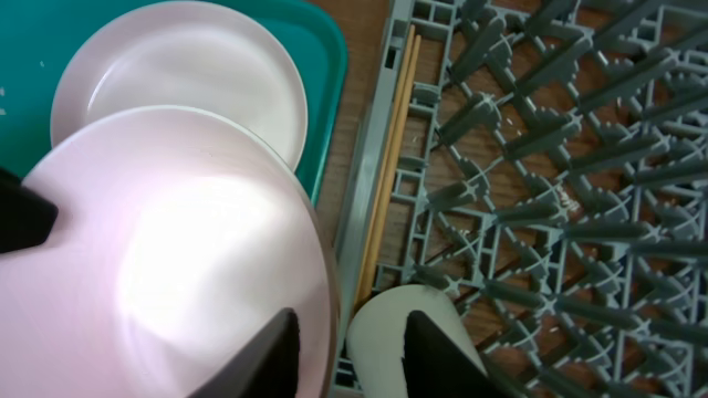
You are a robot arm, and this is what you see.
Operator question: how far should I jog the arm left/right and up/down to center on the teal tray near (48, 27)?
The offset is 24.7 centimetres to the left and 7.7 centimetres up.
What distance lies between the pink plate near (185, 249) and the tips of the gripper?
Estimated at 8.7 centimetres.
